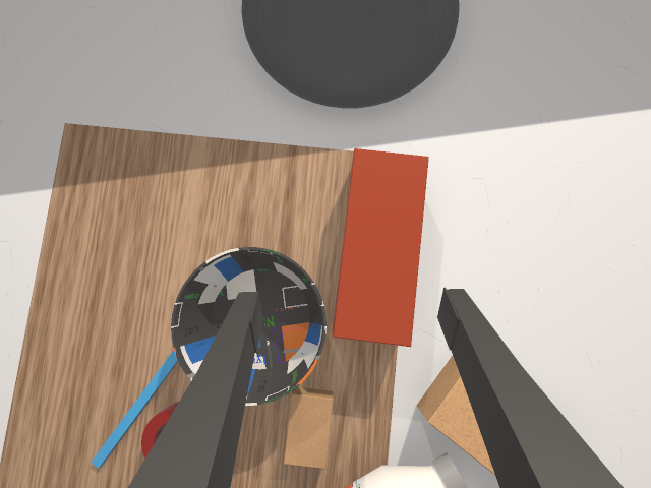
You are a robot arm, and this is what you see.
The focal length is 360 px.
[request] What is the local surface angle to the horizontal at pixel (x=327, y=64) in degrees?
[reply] Around 0 degrees
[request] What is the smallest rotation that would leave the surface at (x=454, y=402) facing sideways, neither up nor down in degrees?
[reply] Around 90 degrees
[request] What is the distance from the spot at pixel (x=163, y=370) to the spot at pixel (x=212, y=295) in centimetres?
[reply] Around 7.8 cm
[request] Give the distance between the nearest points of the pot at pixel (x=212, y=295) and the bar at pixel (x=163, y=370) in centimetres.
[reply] Around 2.2 cm
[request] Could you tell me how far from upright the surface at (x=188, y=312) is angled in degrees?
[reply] Around 16 degrees
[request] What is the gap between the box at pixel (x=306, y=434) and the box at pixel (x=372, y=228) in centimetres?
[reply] Around 5.2 cm
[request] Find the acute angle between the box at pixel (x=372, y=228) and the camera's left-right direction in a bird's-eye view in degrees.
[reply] Around 83 degrees
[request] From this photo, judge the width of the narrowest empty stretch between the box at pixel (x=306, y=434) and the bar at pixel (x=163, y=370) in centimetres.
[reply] Around 9.8 cm
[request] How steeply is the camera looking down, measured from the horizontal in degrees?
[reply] Around 84 degrees
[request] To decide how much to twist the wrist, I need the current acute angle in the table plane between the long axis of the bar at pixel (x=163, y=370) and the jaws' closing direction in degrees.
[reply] Around 54 degrees
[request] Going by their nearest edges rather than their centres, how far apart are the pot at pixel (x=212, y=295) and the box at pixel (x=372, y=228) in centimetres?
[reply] Around 0.5 cm
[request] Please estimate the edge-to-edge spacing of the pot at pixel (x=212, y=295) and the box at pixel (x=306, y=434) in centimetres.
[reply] Around 1.5 cm
